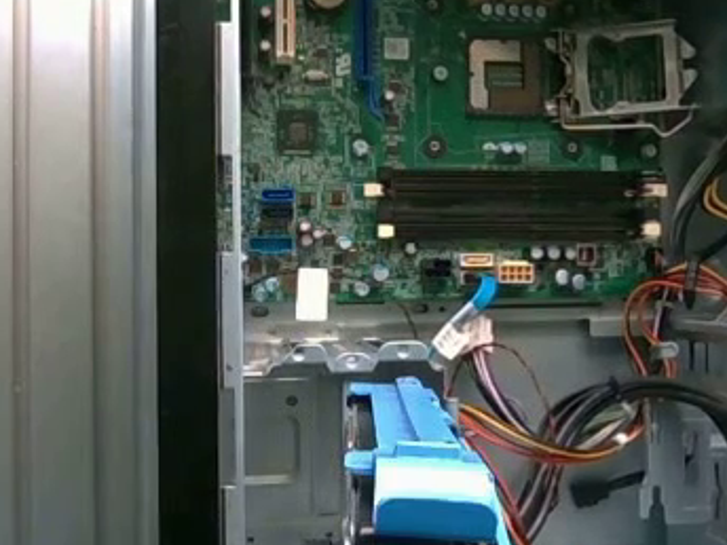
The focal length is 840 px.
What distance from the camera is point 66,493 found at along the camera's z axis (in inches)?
16.86

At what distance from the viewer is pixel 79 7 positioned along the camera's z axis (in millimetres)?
432

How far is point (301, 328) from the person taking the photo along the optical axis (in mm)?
427

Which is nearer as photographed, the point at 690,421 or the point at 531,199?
the point at 690,421

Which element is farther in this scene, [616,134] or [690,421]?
[616,134]

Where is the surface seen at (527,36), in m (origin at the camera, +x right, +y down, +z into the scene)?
(0.087, -0.125, 0.441)

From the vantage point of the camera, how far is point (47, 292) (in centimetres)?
42.8

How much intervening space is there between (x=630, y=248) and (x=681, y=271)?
0.108ft

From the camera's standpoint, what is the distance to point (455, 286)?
1.421 feet

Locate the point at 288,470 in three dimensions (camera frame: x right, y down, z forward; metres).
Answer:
(-0.039, 0.103, 0.440)

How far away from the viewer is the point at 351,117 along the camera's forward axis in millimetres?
429

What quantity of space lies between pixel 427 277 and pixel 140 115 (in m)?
0.17

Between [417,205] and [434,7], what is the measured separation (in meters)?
0.10

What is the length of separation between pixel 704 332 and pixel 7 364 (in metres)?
0.35

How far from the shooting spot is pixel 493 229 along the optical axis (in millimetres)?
434

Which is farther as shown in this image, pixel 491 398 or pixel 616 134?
pixel 616 134

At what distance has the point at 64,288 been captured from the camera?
429 millimetres

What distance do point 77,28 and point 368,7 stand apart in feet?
0.50

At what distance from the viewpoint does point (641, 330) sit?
447mm

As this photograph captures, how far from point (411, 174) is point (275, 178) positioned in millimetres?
69

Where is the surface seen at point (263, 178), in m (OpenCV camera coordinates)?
(-0.051, -0.048, 0.423)
